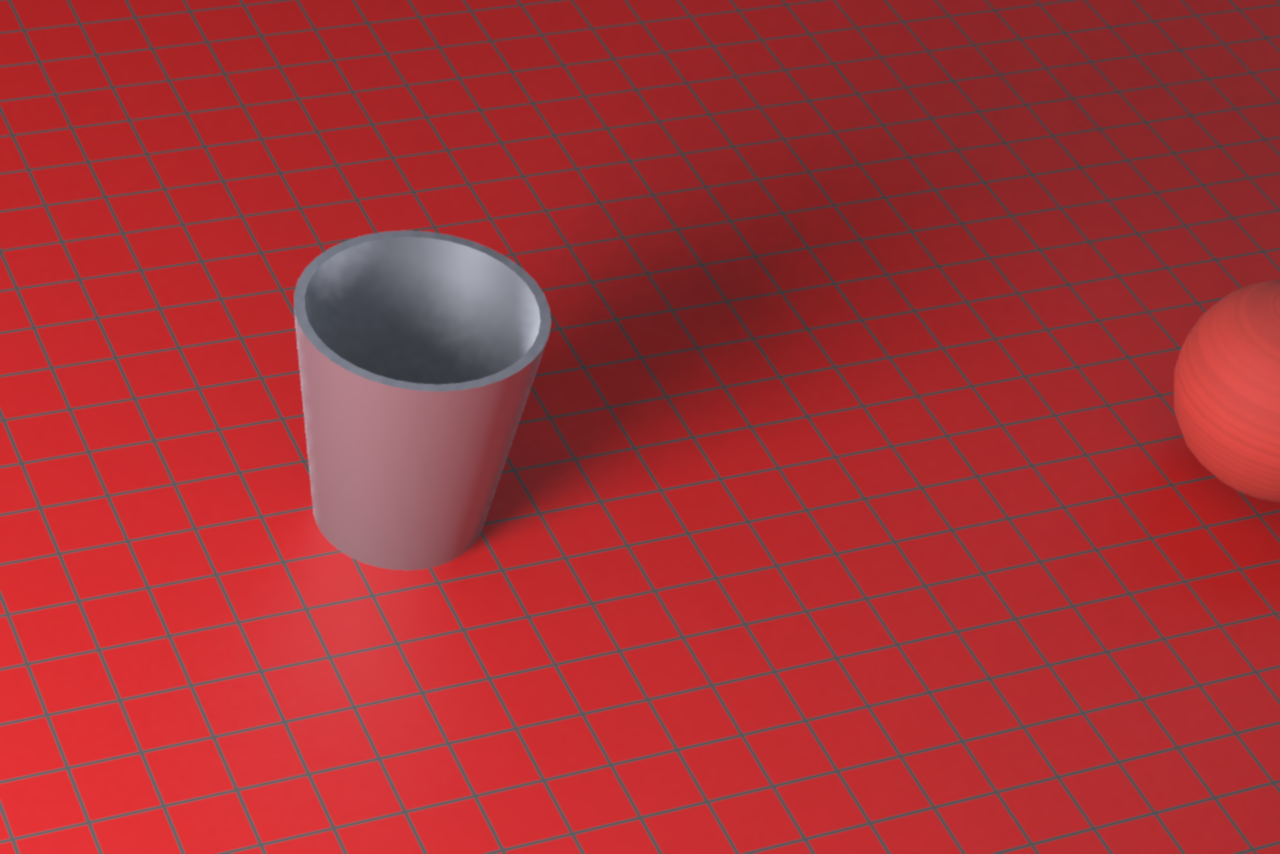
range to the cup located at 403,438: 0.818 metres
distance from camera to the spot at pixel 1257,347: 0.902 metres
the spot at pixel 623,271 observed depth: 0.983 metres
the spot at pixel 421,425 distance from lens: 0.814 metres
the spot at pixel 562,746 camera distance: 0.817 metres
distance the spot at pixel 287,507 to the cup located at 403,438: 0.070 metres
